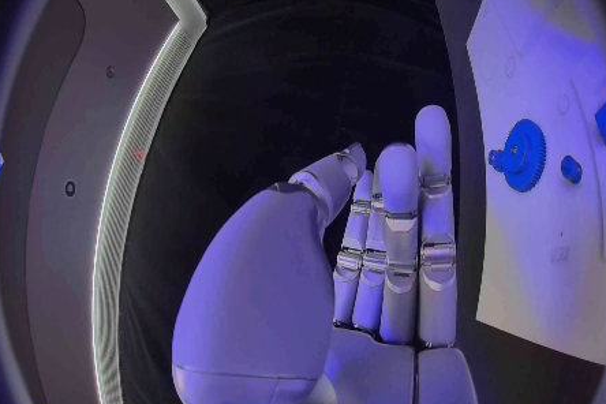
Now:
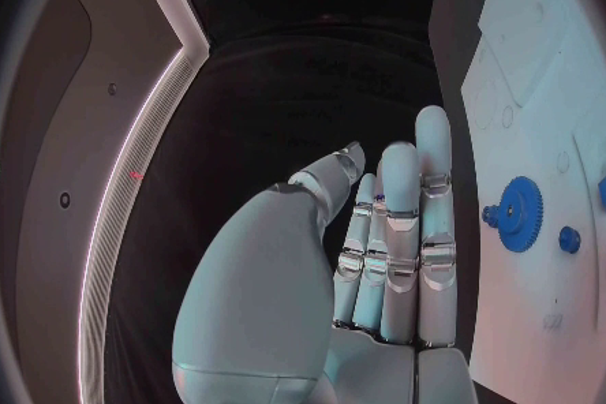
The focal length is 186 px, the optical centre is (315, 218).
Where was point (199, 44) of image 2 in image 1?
[196, 16]
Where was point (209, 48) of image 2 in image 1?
[206, 19]
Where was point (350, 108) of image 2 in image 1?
[354, 68]
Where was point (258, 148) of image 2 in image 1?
[262, 112]
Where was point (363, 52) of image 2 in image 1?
[366, 13]
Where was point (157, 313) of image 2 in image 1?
[168, 285]
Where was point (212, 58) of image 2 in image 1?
[209, 28]
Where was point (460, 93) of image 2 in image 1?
[466, 48]
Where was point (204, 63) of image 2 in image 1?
[201, 34]
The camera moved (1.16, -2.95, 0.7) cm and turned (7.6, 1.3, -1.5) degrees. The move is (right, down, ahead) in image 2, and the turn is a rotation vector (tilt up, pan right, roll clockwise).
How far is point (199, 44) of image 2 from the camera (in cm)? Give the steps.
In image 1: (196, 16)
Lens distortion: too large to triangulate
Depth ≈ 113.7 cm
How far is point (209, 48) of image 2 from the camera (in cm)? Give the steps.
In image 1: (206, 19)
Lens distortion: too large to triangulate
Depth ≈ 122.8 cm
